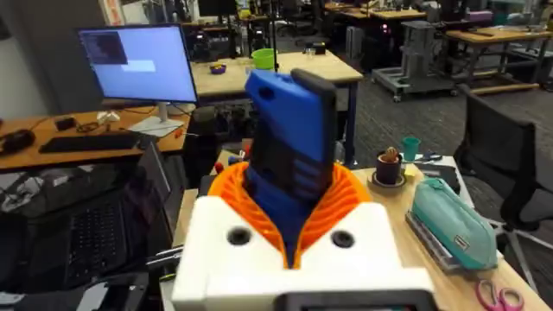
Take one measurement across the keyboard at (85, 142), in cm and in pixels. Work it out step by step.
Physical span: about 43.9 cm
Endpoints: (42, 145), (138, 140)
Span in the image = sqrt((138 - 42)^2 + (145 - 140)^2) = 96 px
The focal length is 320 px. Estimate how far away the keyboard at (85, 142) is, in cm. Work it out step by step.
Distance from the camera = focal length * physical span / span in the image = 320 * 43.9 / 96 = 146.3 cm
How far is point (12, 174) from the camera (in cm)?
233.3
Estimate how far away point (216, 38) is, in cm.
448.3
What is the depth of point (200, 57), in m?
2.835
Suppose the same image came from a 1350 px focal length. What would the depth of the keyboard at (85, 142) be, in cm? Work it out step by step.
Distance from the camera = focal length * physical span / span in the image = 1350 * 43.9 / 96 = 617.3 cm
